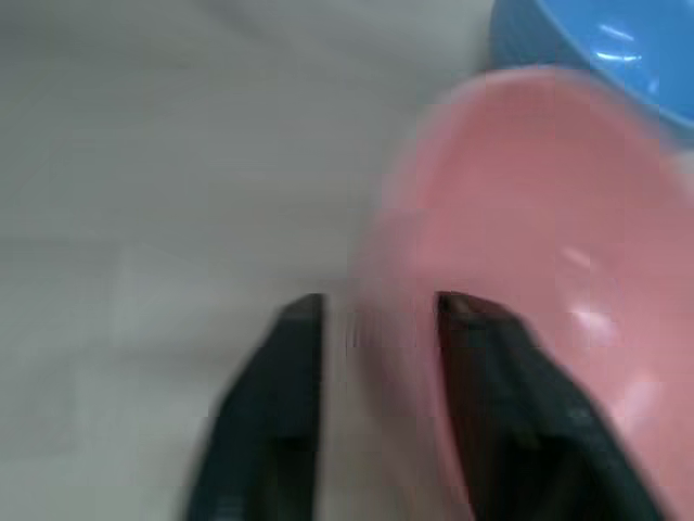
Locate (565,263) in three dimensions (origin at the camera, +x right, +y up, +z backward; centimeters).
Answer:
(7.8, -0.1, -14.8)

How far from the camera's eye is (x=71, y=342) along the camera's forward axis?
5.00 inches

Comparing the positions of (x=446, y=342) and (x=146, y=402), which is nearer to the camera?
(x=446, y=342)

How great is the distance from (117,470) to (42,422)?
2.5cm

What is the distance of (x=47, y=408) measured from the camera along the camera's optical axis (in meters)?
0.119

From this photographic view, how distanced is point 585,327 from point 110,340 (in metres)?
0.159

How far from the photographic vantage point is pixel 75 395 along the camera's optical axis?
0.400ft

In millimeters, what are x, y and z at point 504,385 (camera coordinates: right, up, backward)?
(26, -20, -66)

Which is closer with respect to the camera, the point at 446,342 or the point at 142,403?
the point at 446,342

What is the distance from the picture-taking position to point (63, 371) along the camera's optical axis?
0.124m

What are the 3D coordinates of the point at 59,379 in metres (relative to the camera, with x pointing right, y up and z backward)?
(-0.082, -0.035, -0.122)

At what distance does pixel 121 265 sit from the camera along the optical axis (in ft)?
0.458

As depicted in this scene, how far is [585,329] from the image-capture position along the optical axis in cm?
15.1

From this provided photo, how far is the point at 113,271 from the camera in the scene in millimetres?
138

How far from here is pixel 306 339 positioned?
7.4 centimetres

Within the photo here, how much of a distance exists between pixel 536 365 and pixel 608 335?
108 mm

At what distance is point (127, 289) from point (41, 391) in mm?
37

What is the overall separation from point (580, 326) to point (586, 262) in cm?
2.3

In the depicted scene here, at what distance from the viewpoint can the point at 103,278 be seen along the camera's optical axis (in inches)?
5.38

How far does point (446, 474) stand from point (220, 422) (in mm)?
42
